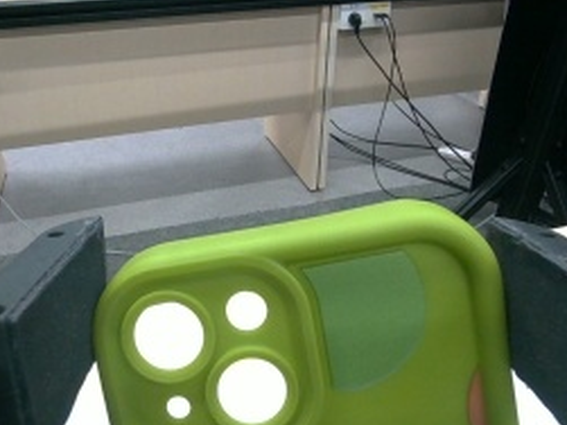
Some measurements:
What depth would a depth sensor at the camera report for the green phone case @ (x=317, y=356)?
[A] 4.7 centimetres
[B] 8.7 centimetres
B

Which is nearest the camera out of the point at (x=423, y=392) and the point at (x=308, y=134)?
[A] the point at (x=423, y=392)
[B] the point at (x=308, y=134)
A

Roughly how far is the point at (x=423, y=392) from the green phone case @ (x=317, y=356) in the actual scene (centimetres)?
2.1 centimetres

In this picture, how far from the camera is the point at (x=373, y=405)?
[A] 9.0 centimetres
[B] 18.3 centimetres
A

Tell me: the point at (x=44, y=254) or the point at (x=258, y=96), which is nearer the camera?
[A] the point at (x=258, y=96)
[B] the point at (x=44, y=254)
B

Please report the distance between the lens and the point at (x=522, y=209).
[A] 150.6 centimetres
[B] 97.7 centimetres
A

What's the camera's distance to the point at (x=425, y=412)?
[A] 9.1 centimetres
[B] 5.3 centimetres
[C] 15.6 centimetres
[D] 3.1 centimetres
A

how far is the point at (x=373, y=405) from the point at (x=258, y=96) in real life
[A] 76.6 centimetres
[B] 161.9 centimetres
[C] 342.0 centimetres
B

